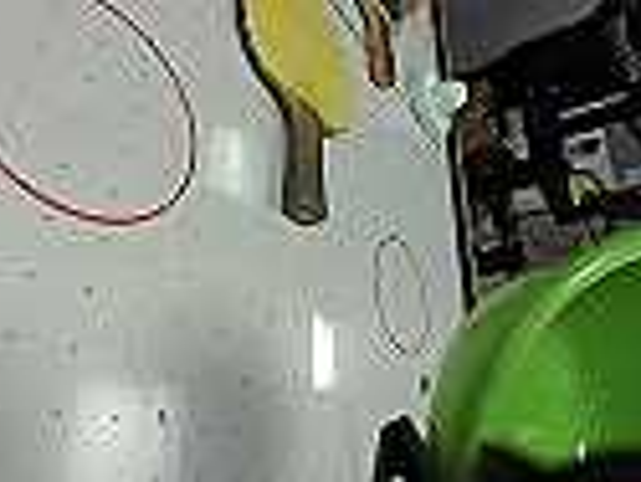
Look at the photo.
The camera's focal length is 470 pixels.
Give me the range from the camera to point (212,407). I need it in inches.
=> 10.0 inches.
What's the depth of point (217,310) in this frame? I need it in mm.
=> 274 millimeters.
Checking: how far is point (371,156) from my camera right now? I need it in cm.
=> 50.5 centimeters.
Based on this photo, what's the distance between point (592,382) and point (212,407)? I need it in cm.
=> 18.5 centimeters.
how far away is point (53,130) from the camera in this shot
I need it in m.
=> 0.219 meters.
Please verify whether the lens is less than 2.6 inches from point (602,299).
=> No.
